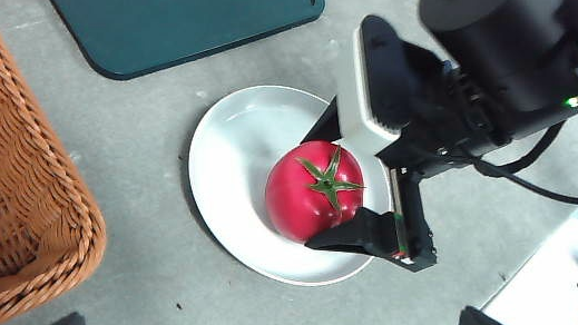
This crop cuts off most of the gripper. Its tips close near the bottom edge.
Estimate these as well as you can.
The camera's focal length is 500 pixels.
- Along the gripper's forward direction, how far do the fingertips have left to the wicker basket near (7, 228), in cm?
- 20.7 cm
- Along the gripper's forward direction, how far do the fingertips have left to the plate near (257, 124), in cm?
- 34.9 cm
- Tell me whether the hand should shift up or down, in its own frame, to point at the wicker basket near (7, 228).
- down
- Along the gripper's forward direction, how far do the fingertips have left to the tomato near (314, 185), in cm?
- 24.7 cm
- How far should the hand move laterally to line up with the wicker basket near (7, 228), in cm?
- left by 18.0 cm
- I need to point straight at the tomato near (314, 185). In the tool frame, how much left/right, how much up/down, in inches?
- right by 1.1 in and down by 1.9 in
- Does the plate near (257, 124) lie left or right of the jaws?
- left
